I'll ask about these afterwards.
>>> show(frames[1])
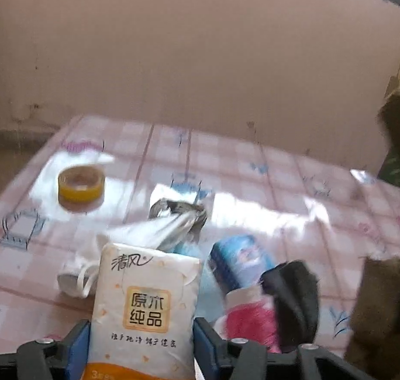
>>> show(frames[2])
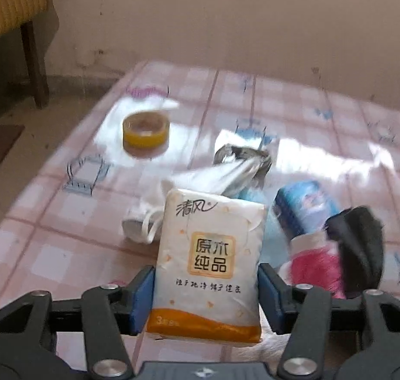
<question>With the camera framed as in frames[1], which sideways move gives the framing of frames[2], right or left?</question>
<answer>left</answer>
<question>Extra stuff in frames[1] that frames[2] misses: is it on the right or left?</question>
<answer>right</answer>
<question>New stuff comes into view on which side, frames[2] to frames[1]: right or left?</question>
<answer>right</answer>
